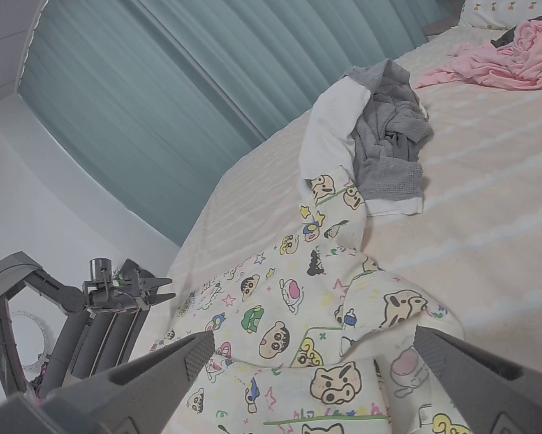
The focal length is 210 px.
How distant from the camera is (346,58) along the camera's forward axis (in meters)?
1.071

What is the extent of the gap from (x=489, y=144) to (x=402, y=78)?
20.6 cm

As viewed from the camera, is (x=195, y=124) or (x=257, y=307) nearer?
(x=257, y=307)

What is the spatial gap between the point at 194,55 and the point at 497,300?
66.87 inches

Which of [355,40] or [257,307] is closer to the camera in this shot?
[257,307]

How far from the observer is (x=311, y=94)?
4.097 ft

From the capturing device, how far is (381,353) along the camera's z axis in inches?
6.27

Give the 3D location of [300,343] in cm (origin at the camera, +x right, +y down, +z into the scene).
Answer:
(3.1, 14.8, 22.5)

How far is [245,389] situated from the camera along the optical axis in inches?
8.51

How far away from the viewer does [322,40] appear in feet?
3.381

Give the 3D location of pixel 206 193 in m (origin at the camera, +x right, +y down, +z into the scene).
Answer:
(-0.581, -0.212, 1.912)

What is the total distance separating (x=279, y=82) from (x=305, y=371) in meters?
1.458

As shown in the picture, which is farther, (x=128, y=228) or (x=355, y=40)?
(x=128, y=228)

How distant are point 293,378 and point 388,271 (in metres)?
0.154

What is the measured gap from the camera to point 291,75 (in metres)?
1.197

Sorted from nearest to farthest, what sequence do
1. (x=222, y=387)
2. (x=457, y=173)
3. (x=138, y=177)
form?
(x=457, y=173), (x=222, y=387), (x=138, y=177)

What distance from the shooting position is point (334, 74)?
3.760 feet

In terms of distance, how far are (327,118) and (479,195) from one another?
261mm

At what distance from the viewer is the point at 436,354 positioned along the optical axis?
0.062 meters

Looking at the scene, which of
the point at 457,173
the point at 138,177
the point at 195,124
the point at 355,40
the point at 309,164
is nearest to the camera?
the point at 457,173

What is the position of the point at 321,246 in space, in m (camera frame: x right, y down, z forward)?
(0.068, 0.040, 0.281)

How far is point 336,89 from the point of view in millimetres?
329

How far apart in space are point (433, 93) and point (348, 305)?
1.761ft
